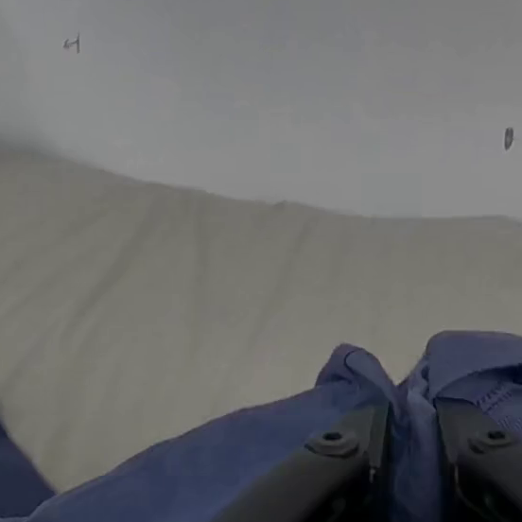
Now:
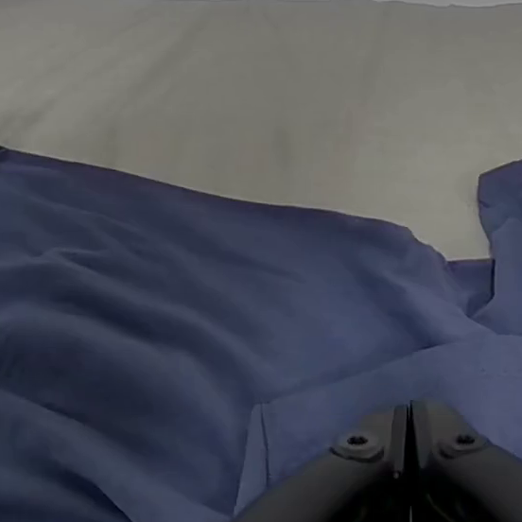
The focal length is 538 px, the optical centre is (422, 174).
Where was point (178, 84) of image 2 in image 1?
[108, 312]
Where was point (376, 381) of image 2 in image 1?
out of view
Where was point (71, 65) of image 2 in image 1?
[28, 266]
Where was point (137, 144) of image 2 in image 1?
[68, 377]
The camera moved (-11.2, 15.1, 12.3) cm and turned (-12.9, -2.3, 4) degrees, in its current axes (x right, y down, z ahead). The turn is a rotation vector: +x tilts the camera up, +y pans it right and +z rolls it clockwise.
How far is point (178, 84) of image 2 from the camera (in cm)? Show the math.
Same point in image 1: (108, 312)
Lens distortion: too large to triangulate
Depth ≈ 49.9 cm
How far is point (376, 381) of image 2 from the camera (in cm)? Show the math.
Same point in image 1: out of view, so can't triangulate
Depth ≈ 21.9 cm
